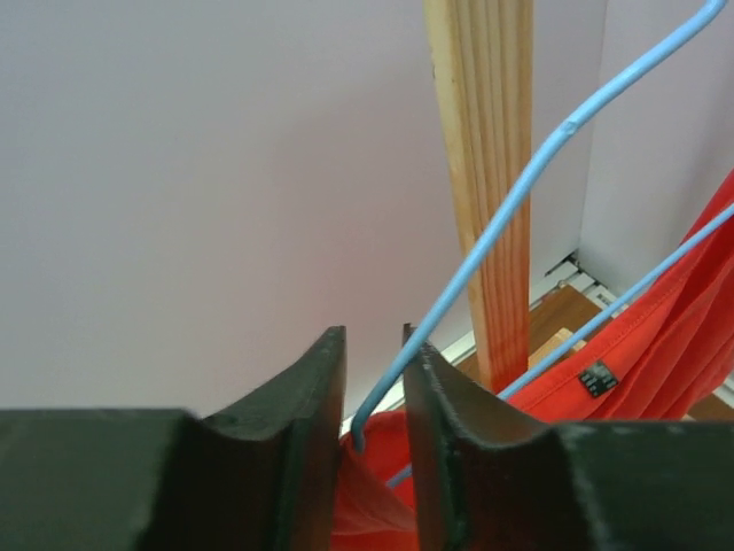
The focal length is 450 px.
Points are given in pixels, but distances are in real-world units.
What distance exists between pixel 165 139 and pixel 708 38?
42.8 centimetres

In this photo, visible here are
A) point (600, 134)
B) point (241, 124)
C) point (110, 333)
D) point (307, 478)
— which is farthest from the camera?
point (600, 134)

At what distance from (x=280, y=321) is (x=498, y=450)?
410 mm

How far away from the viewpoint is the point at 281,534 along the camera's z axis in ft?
0.212

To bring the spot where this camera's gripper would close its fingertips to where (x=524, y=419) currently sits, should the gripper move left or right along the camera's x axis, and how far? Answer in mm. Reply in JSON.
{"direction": "right", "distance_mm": 26}

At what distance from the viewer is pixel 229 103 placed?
0.299 metres

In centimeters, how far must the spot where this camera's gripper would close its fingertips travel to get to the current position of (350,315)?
34.2

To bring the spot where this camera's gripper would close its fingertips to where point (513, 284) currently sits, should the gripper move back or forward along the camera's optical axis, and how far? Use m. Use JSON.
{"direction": "forward", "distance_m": 0.177}

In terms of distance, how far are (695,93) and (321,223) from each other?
352 millimetres

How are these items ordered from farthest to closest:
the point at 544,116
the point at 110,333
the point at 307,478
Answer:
the point at 544,116 → the point at 110,333 → the point at 307,478

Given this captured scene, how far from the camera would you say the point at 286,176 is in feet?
1.157

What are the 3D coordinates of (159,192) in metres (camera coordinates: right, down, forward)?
(-0.149, -0.062, 0.309)

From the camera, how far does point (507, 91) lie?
21.4 cm

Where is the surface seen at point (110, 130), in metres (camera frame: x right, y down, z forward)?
(-0.161, -0.092, 0.271)

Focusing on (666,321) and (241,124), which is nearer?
(666,321)

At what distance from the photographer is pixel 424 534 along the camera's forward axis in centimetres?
8.9

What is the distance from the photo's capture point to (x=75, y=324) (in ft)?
1.090

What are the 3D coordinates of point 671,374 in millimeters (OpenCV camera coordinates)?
(174, 54, 263)

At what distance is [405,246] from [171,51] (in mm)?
276

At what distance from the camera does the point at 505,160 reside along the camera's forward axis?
24.3 centimetres

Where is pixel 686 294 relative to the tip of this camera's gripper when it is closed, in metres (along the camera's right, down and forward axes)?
(0.166, -0.012, 0.087)

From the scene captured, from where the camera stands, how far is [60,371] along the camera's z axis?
0.348m

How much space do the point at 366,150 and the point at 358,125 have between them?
0.96 inches

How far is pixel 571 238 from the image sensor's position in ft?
2.128

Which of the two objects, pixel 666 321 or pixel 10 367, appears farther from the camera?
pixel 10 367

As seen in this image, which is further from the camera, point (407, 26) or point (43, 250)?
point (407, 26)

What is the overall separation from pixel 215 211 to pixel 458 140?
201mm
